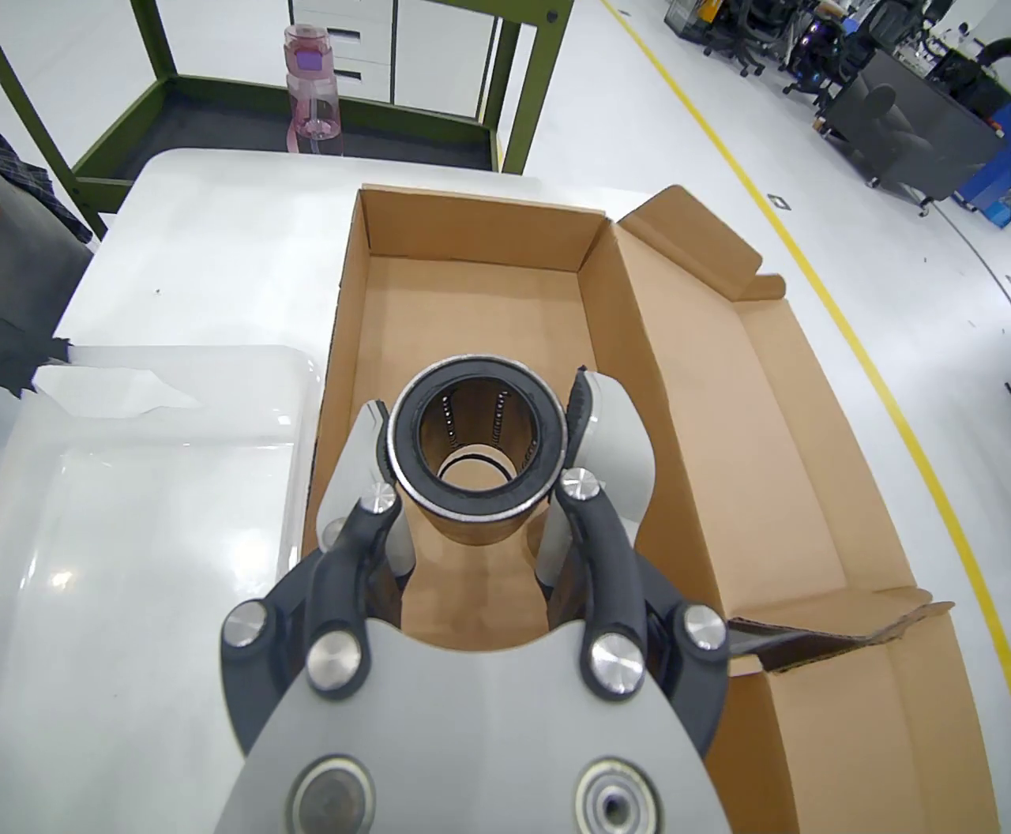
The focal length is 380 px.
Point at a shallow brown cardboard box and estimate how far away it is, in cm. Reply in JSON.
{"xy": [767, 520], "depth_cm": 25.2}
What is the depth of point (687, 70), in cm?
253.3
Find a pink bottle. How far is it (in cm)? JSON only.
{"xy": [306, 44], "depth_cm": 49.7}
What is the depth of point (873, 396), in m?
1.29
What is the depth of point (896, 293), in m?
1.72
